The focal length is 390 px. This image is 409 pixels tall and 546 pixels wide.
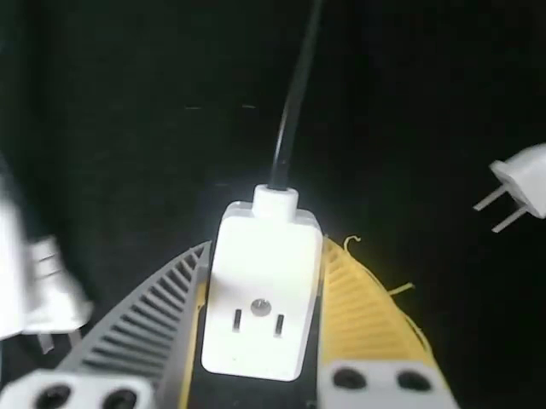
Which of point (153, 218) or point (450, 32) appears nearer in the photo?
point (450, 32)

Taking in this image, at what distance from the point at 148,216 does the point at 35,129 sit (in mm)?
52

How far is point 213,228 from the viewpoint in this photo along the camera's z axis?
15.8 centimetres

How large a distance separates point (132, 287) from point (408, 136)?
0.127 meters

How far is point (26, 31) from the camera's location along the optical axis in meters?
0.135

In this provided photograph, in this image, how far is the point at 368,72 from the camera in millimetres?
139

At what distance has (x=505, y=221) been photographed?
15.6 centimetres

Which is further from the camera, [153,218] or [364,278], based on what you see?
[153,218]

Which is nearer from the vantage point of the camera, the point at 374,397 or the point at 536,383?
the point at 374,397

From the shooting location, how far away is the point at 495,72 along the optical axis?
0.139 m

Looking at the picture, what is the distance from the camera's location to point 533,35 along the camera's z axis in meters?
0.134

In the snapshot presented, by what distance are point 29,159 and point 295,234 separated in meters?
0.108

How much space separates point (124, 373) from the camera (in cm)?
7.7

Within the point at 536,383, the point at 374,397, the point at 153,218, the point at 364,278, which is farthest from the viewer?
the point at 536,383

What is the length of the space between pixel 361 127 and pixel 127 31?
90mm

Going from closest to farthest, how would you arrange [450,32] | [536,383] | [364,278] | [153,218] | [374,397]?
[374,397]
[364,278]
[450,32]
[153,218]
[536,383]

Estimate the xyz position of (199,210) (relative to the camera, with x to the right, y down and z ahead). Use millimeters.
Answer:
(-26, 5, 155)

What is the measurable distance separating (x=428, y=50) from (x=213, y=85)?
0.252 feet

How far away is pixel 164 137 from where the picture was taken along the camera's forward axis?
0.480ft

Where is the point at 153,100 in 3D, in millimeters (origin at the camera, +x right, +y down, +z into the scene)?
(-40, -36, 142)

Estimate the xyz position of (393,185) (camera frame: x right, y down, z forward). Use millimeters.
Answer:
(51, -5, 152)

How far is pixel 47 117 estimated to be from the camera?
0.144m

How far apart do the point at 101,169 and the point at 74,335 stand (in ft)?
0.254
